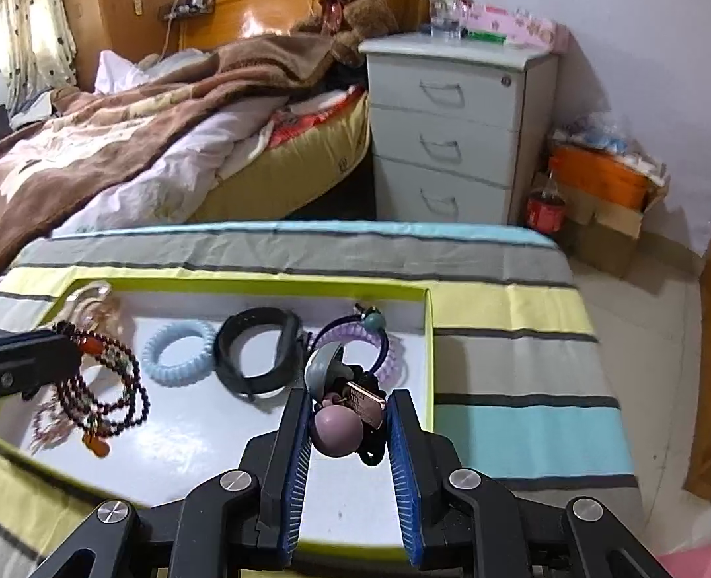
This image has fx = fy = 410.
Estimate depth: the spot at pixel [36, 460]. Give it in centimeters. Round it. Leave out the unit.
15
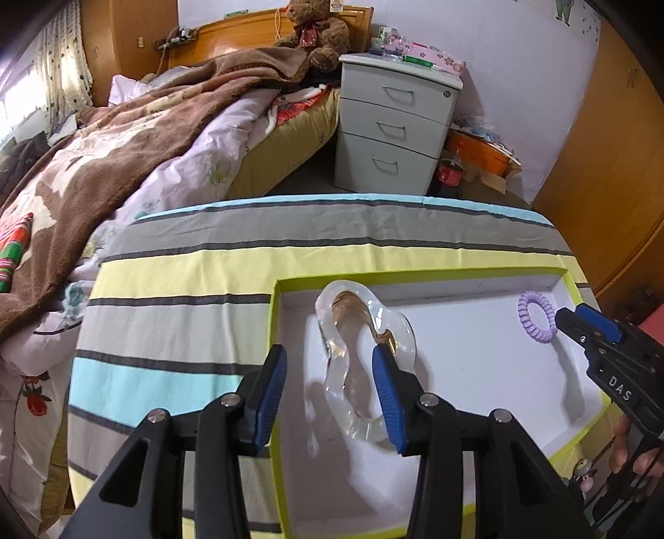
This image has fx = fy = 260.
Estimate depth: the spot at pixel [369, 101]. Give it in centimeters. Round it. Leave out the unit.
69
